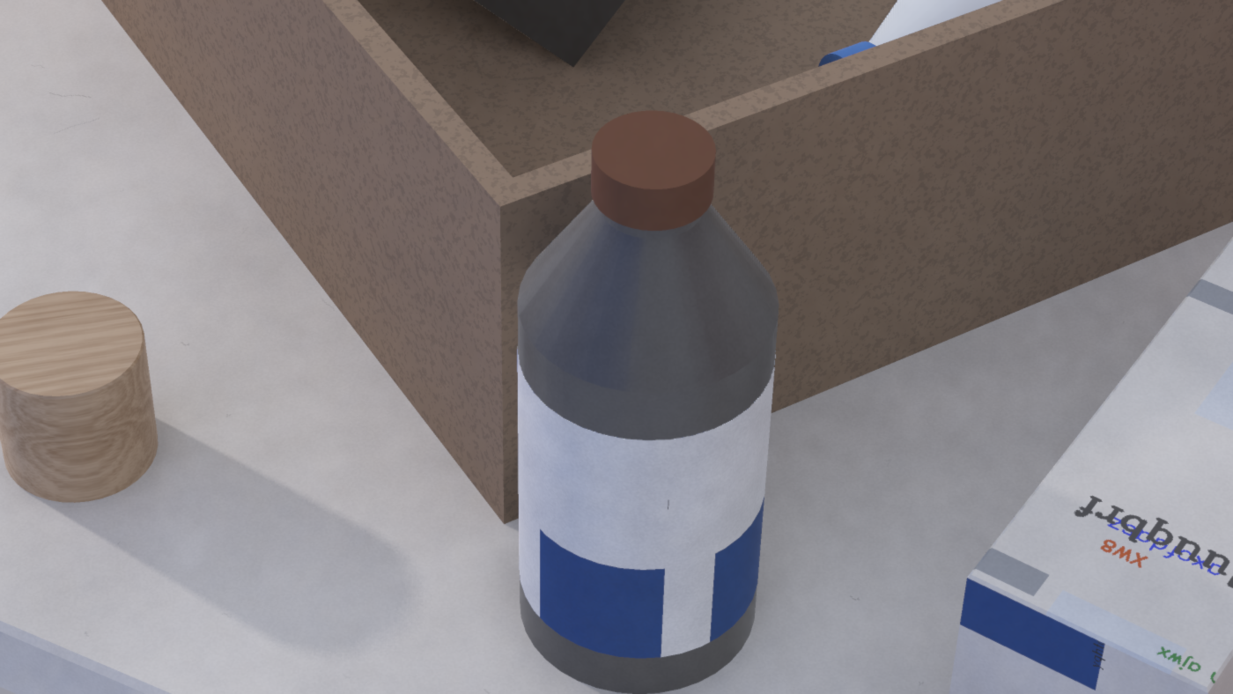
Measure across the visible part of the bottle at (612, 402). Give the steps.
Actual span ≈ 6.4 cm
Opposite edges: (518, 402), (771, 402)
Span in the image = 771 − 518 = 253 px
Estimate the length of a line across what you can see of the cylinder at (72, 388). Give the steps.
Actual span ≈ 6.1 cm
Opposite edges: (60, 291), (87, 500)
Span in the image = √((87 − 60)² + (500 − 291)²) = 211 px
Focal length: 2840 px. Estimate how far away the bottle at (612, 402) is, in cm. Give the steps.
Distance from the camera = focal length × actual span ÷ span in the image = 2840 × 6.4 ÷ 253 = 71.8 cm
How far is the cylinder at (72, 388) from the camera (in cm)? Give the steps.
Distance from the camera = focal length × actual span ÷ span in the image = 2840 × 6.1 ÷ 211 = 82.1 cm
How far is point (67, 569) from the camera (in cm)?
80.2
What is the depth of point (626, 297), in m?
0.69
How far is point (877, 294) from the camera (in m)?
0.84
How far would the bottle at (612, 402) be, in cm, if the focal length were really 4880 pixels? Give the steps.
Distance from the camera = focal length × actual span ÷ span in the image = 4880 × 6.4 ÷ 253 = 123.4 cm
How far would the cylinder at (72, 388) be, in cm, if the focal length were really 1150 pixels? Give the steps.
Distance from the camera = focal length × actual span ÷ span in the image = 1150 × 6.1 ÷ 211 = 33.2 cm
